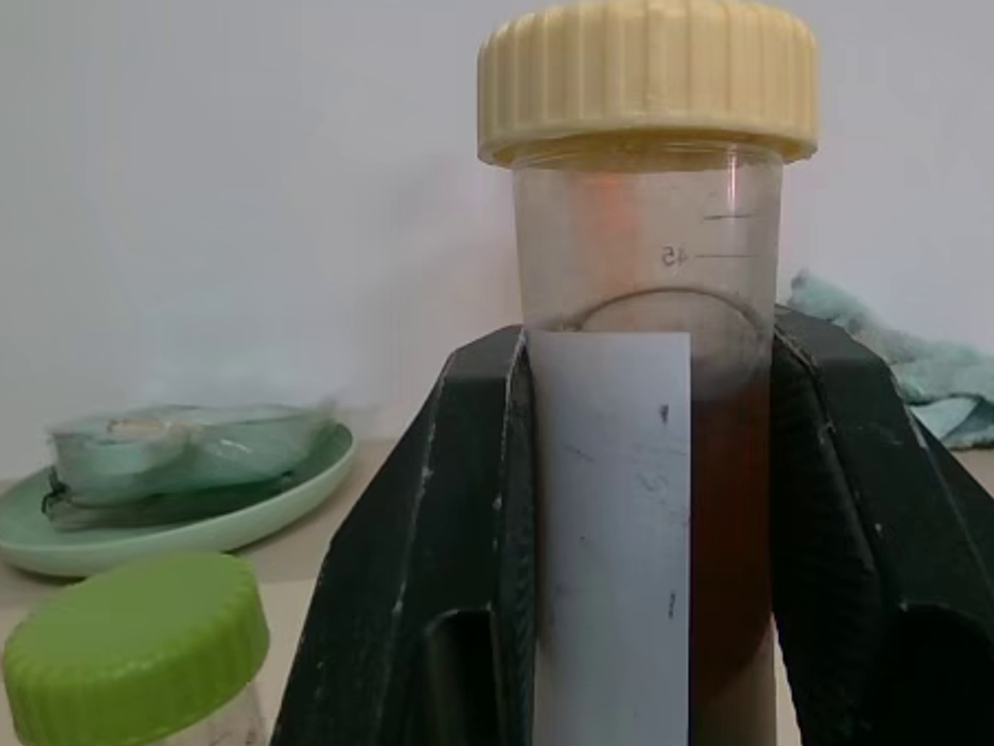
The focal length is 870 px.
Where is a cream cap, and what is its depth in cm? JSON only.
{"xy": [630, 62], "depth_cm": 6.9}
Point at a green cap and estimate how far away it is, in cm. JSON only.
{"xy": [135, 652], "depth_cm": 11.6}
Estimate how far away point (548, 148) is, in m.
0.075
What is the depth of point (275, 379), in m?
0.571
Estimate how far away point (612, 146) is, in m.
0.074
